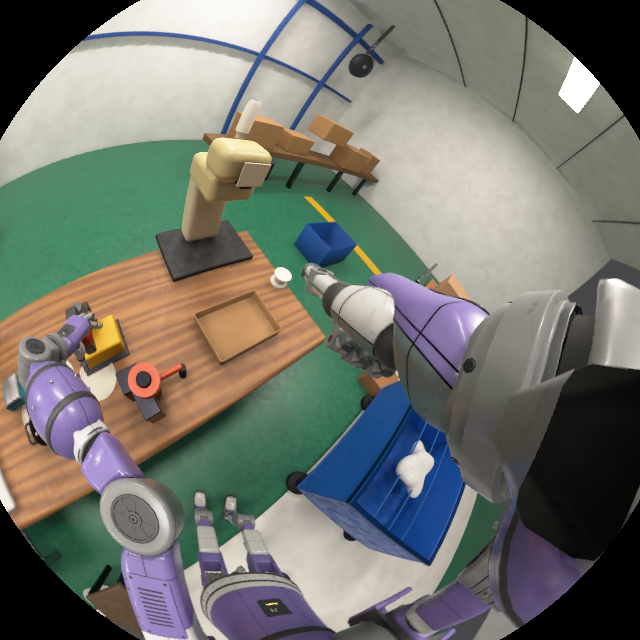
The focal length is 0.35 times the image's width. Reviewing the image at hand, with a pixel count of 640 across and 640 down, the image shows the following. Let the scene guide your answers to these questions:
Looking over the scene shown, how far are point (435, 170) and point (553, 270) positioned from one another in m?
3.626

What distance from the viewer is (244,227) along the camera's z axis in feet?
7.655

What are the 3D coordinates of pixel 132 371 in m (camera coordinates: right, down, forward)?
(-0.516, 0.142, 0.444)

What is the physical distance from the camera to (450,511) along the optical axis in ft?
2.908

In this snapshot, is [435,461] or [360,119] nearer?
[435,461]

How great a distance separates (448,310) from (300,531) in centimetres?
181.0

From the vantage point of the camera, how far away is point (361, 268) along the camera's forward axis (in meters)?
3.164

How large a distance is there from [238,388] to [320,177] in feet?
17.532

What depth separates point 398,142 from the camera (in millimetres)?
4046

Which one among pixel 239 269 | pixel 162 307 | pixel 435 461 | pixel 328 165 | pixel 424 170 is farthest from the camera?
pixel 424 170

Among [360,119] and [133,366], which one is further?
[360,119]

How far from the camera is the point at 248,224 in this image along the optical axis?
2.395 m

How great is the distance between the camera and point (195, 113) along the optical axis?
2.403m

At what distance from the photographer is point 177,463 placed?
97.1cm

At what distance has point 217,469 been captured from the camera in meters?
1.087

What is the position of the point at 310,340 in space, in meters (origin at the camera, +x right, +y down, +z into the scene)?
(-0.044, 0.096, 1.032)

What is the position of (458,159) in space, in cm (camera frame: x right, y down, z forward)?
(315.6, -365.7, 339.6)

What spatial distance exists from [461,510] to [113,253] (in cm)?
497.4

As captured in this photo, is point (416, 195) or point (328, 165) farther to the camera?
point (416, 195)

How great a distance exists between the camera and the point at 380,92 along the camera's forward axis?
11.467 ft

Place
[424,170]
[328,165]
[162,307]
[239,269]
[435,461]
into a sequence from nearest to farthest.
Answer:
[162,307]
[239,269]
[435,461]
[328,165]
[424,170]

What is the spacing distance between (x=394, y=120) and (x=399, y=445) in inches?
261.37

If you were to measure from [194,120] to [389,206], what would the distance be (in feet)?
16.381
